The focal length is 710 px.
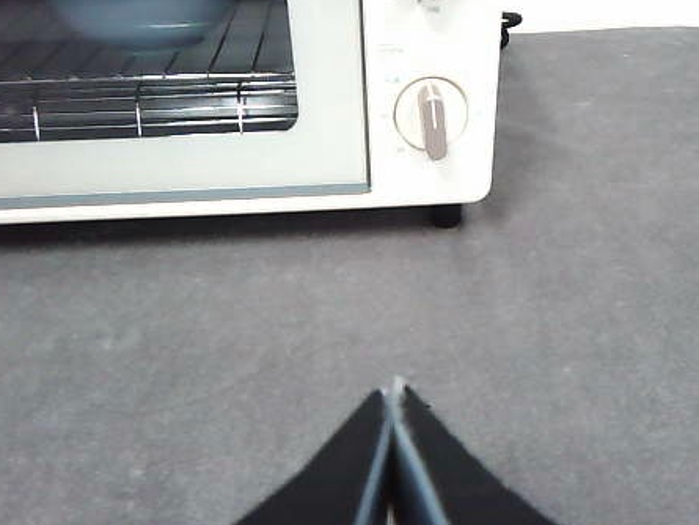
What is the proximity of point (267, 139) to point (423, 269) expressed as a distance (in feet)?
0.341

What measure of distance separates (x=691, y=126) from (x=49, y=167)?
17.24 inches

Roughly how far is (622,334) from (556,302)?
3.6cm

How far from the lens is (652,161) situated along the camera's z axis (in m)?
0.473

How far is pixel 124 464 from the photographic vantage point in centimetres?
27.0

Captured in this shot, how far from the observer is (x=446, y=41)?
0.327 meters

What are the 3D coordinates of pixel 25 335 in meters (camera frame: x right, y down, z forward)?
(-0.147, 0.033, 0.335)

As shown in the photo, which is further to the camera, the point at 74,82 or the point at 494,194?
the point at 494,194

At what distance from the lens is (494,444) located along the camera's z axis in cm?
27.0

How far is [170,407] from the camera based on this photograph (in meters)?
0.293

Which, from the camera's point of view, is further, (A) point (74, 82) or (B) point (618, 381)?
(A) point (74, 82)

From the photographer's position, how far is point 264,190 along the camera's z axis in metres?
0.373

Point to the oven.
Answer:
[179, 49]

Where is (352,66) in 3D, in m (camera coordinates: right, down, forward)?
(0.002, -0.093, 0.337)

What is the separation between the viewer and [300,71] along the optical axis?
1.113 feet

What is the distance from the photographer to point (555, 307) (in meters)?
0.341

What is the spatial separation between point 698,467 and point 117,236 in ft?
1.027

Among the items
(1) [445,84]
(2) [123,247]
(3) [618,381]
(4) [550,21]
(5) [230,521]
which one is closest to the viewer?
(5) [230,521]
